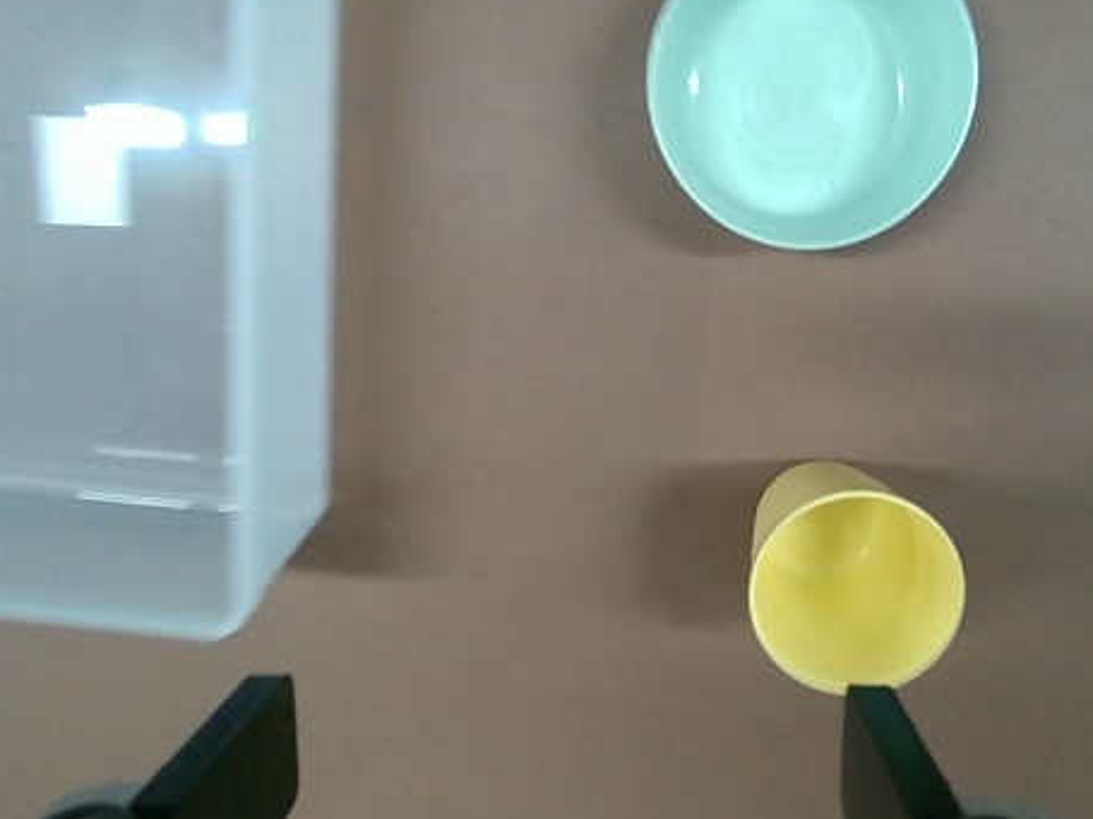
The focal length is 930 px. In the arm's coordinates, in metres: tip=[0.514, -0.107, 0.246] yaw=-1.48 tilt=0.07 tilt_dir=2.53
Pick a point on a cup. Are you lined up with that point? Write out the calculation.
Cup: pixel (853, 565)
Going straight down, the gripper lands at: (631, 445)
Error right in the image ≈ 0.097 m
Error up in the image ≈ -0.054 m
Image right, in the arm's axes = (cos(yaw), sin(yaw)) = (cos(-1.48), sin(-1.48)) = (0.091, -0.996)
Image up, in the arm's axes = (-sin(yaw), cos(yaw)) = (0.996, 0.091)
Move = error right × image right + error up × image up = 0.097 × (0.091, -0.996) + (-0.054) × (0.996, 0.091) = (-0.045, -0.102) m
Target = tip + move = (0.514, -0.107) + (-0.045, -0.102) = (0.469, -0.209) m
Length of the move = √((-0.045)² + (-0.102)²) = 0.111 m
Lined up (within 0.02 m)? 0.111 ≥ 0.02, so no
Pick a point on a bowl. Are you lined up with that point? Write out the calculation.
Bowl: pixel (810, 49)
Going straight down, the gripper lands at: (631, 445)
Error right in the image ≈ 0.076 m
Error up in the image ≈ 0.164 m
Image right, in the arm's axes = (cos(yaw), sin(yaw)) = (cos(-1.48), sin(-1.48)) = (0.091, -0.996)
Image up, in the arm's axes = (-sin(yaw), cos(yaw)) = (0.996, 0.091)
Move = error right × image right + error up × image up = 0.076 × (0.091, -0.996) + 0.164 × (0.996, 0.091) = (0.170, -0.061) m
Target = tip + move = (0.514, -0.107) + (0.170, -0.061) = (0.684, -0.168) m
Length of the move = √(0.170² + (-0.061)²) = 0.181 m
Lined up (within 0.02 m)? 0.181 ≥ 0.02, so no
